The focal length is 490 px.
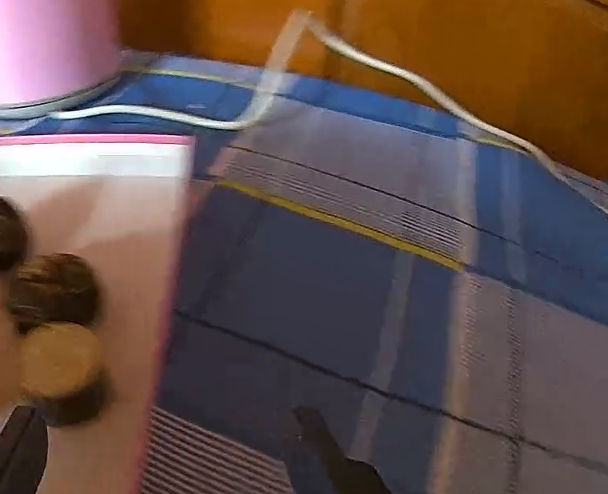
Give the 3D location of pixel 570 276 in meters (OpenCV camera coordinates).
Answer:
(0.189, 0.016, 0.307)

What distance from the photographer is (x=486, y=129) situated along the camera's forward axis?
0.40m

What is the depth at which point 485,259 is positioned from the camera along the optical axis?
301mm

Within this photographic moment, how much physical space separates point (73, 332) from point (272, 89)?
31.8cm

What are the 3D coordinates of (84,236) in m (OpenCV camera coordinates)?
(-0.118, -0.007, 0.246)

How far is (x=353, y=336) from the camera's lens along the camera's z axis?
23.6cm

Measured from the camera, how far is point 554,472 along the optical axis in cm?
19.5

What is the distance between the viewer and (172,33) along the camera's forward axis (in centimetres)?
48.0

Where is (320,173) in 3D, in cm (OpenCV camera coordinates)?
(1.3, -5.0, 33.6)

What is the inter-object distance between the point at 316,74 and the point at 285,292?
29.9 cm

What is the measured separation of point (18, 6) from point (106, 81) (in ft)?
0.34

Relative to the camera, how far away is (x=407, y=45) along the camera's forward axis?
0.44 metres

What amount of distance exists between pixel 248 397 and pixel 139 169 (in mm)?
165

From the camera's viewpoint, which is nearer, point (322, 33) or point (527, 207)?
point (527, 207)

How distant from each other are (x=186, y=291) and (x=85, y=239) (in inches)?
2.57

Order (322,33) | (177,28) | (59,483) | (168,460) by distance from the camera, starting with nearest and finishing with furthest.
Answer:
(59,483)
(168,460)
(322,33)
(177,28)

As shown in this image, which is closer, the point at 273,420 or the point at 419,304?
the point at 273,420

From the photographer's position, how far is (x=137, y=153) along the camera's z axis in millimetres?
286

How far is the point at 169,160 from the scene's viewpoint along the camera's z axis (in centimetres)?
29.0

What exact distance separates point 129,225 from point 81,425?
124mm

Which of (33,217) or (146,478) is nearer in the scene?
(146,478)

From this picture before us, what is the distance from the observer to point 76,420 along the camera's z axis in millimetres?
161

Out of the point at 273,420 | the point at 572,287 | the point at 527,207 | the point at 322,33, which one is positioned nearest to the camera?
the point at 273,420
